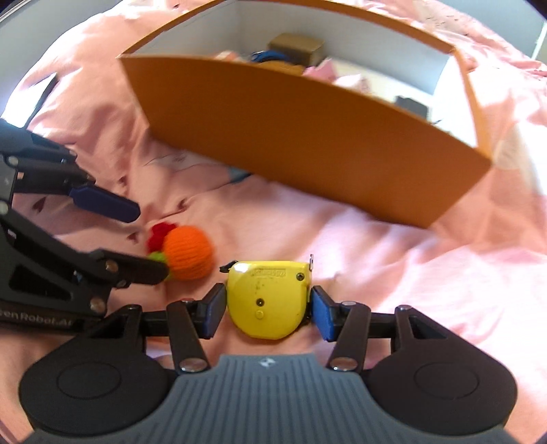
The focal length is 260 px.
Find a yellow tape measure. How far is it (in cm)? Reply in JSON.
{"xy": [267, 300], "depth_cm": 13.7}
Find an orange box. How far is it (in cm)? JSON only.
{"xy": [308, 150], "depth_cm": 17.2}
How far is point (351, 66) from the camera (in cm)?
27.5
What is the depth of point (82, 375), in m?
0.042
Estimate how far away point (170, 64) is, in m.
0.144
